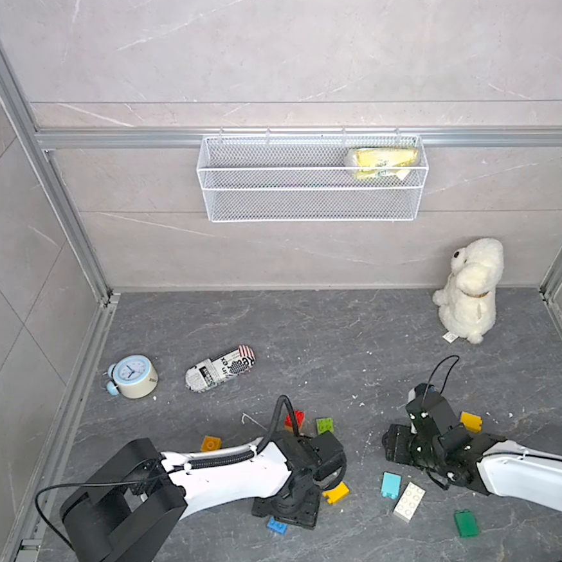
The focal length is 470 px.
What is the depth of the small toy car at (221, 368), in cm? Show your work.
Physical size ≈ 16.5 cm
Endpoints: (186, 383), (256, 354)
Size in the image = √((256 - 186)² + (383 - 354)²) = 76 px
Distance from the camera = focal length · physical size / size in the image = 470 · 16.5 / 76 = 102.0 cm
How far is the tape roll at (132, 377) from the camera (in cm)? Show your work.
Physical size ≈ 10.3 cm
Endpoints: (107, 377), (157, 377)
Size in the image = 157 - 107 = 50 px
Distance from the camera = focal length · physical size / size in the image = 470 · 10.3 / 50 = 96.8 cm
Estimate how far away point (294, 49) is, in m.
0.82
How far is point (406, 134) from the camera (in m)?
0.92
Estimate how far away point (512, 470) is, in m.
0.59
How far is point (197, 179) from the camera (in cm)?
87.7
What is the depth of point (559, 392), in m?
1.03
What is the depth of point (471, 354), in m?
1.10
